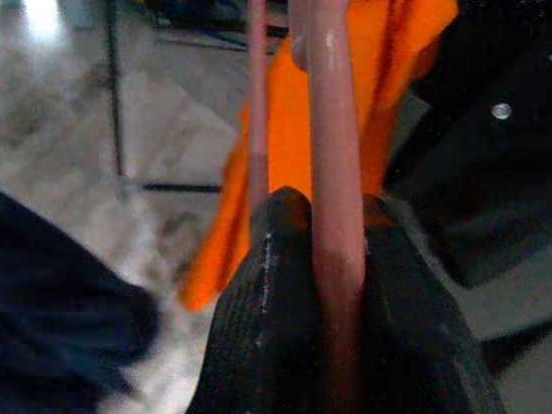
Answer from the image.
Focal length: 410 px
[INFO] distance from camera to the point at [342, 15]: 3 in
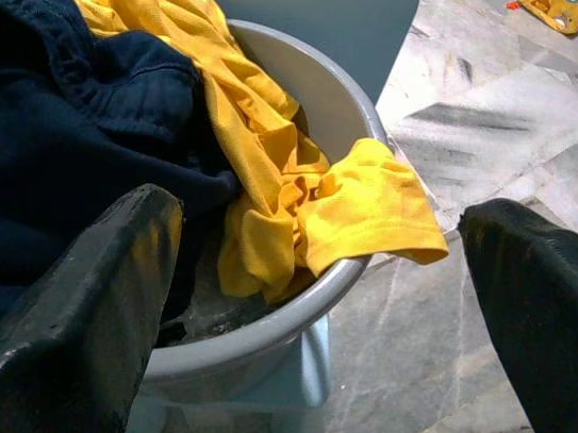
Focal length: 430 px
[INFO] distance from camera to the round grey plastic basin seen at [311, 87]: 15 in
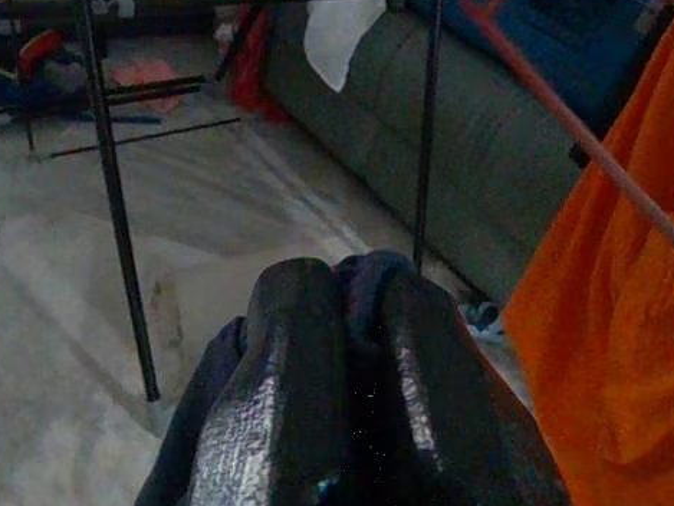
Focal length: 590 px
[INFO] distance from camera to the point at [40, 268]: 37 in
